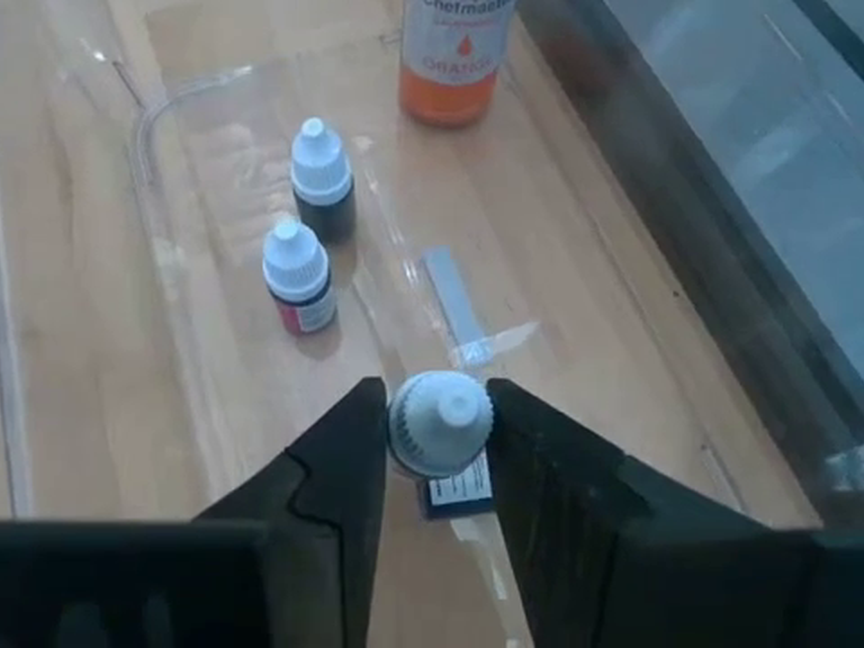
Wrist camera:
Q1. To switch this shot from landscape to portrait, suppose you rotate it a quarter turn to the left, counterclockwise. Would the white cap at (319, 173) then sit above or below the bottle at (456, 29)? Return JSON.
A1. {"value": "below"}

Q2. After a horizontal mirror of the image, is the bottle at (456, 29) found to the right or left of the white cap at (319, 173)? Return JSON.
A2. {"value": "left"}

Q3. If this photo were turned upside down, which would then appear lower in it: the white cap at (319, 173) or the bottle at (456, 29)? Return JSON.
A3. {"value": "the bottle"}

